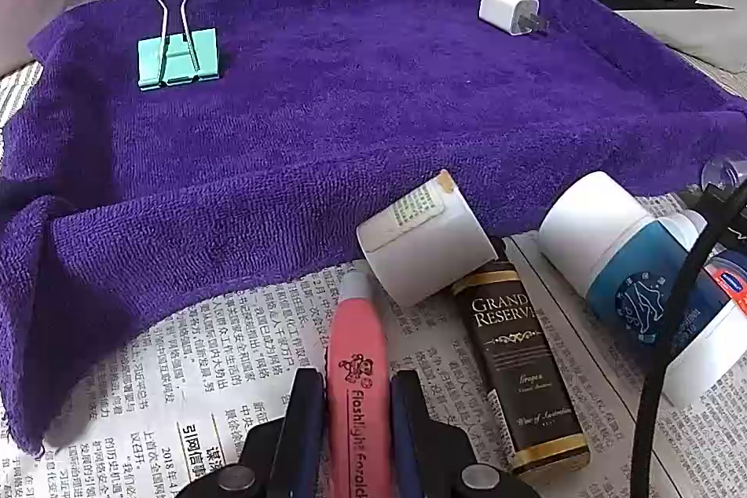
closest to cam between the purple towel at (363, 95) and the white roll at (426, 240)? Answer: The white roll
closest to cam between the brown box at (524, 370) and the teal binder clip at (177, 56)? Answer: The brown box
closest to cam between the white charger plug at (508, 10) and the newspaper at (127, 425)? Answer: The newspaper
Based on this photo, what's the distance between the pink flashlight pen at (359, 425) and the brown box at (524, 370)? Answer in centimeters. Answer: Roughly 4.9cm
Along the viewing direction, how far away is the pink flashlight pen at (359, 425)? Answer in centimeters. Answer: Roughly 10.8cm
